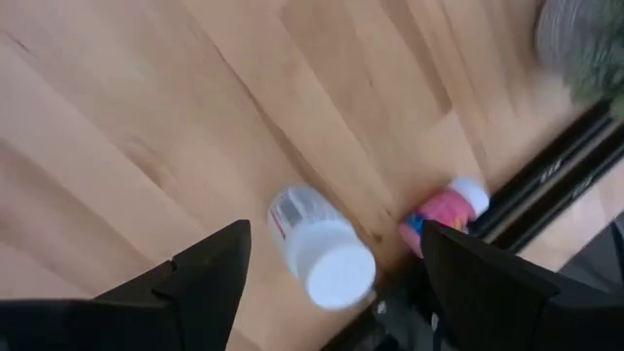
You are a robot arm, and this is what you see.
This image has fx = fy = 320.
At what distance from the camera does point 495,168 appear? approximately 32.5 cm
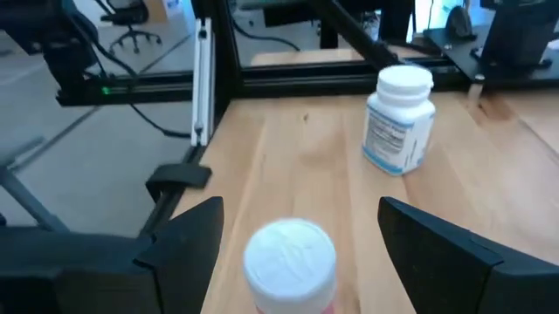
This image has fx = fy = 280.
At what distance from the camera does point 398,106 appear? approximately 21.7 cm
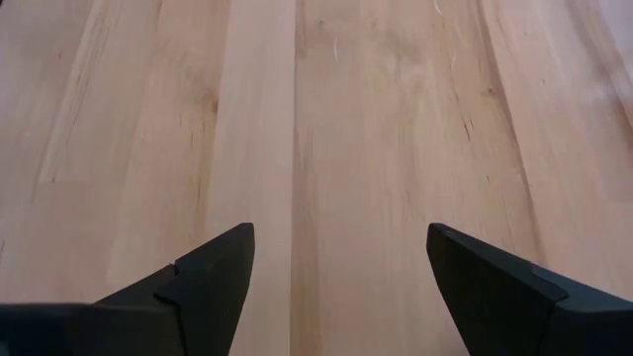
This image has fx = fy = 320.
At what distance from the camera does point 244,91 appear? approximately 19.9 cm
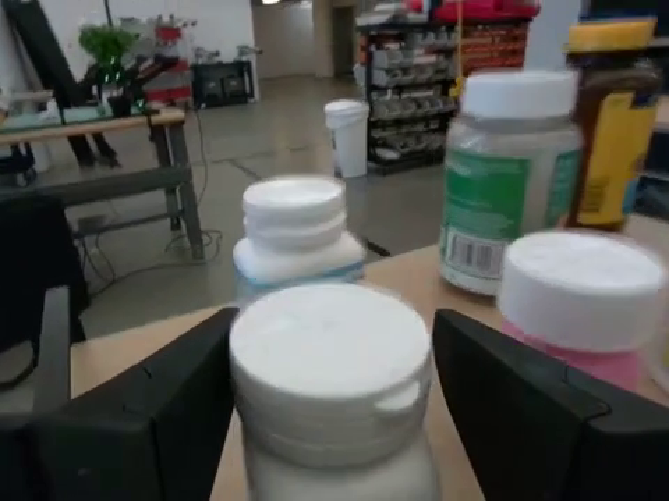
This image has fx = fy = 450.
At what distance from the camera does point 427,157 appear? approximately 389.2 cm
